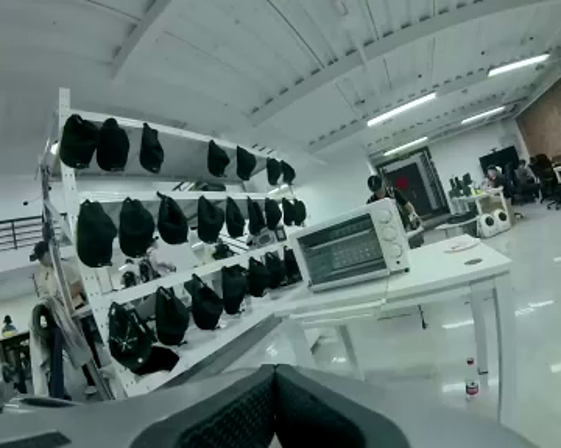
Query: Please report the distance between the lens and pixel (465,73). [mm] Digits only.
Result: 3252
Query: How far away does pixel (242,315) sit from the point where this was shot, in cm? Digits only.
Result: 135.3
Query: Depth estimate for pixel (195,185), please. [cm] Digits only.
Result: 171.0
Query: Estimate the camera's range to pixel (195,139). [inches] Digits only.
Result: 56.5
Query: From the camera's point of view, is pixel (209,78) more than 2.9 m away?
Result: No
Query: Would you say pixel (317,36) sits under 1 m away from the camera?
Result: No
